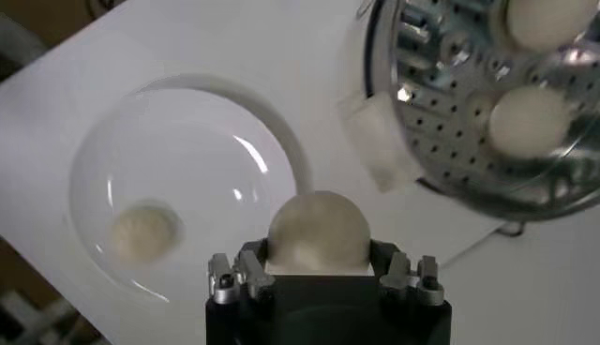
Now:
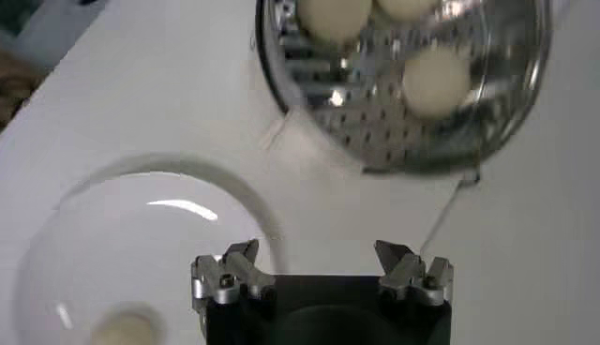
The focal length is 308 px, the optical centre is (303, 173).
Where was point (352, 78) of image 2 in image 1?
[444, 86]
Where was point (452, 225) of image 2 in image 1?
[472, 264]
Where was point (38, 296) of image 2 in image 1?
[95, 165]
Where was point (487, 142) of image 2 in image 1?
[555, 201]
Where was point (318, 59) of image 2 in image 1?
[421, 55]
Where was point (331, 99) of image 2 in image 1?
[415, 98]
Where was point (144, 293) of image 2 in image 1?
[176, 201]
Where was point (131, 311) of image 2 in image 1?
[160, 211]
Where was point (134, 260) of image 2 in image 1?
[179, 169]
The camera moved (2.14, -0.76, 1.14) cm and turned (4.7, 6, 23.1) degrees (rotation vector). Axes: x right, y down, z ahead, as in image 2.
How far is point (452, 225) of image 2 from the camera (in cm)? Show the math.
Match in image 1: (472, 264)
Lens distortion: small
Corrected for the turn = (472, 264) rotated by (-4.7, -6, -23.1) degrees = (461, 220)
Shift in x = 461 - 452 = 9 px, too small to triangulate
Depth by eye ≈ 51.9 cm
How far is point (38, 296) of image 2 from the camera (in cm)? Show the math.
Match in image 1: (95, 165)
Lens distortion: small
Corrected for the turn = (95, 165) rotated by (-4.7, -6, -23.1) degrees = (62, 287)
Shift in x = 62 - 38 = 24 px
Pixels from centre = 62 - 303 = -241 px
Depth = (focal length * move right - pixels from centre * move ahead) / shift = (308 * 2.14 - (-241) * 1.14) / 24 = (659.12 - (-274.74)) / 24 = 933.86 / 24 = 38.9 cm
